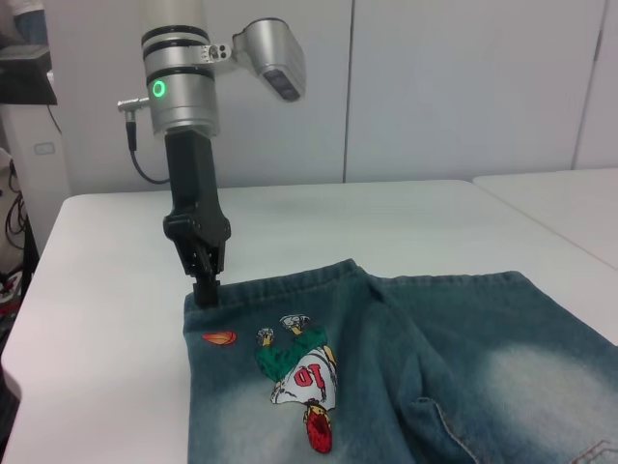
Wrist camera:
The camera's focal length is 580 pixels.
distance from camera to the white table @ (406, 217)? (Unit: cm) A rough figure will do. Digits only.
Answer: 70
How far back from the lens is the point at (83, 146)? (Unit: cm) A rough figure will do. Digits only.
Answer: 73
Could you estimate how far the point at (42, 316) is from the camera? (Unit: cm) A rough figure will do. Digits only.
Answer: 47
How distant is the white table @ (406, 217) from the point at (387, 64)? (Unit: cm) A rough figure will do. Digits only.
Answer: 21
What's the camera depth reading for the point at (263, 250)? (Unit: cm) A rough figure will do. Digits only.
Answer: 60
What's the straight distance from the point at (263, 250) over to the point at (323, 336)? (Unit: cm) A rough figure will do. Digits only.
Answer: 18
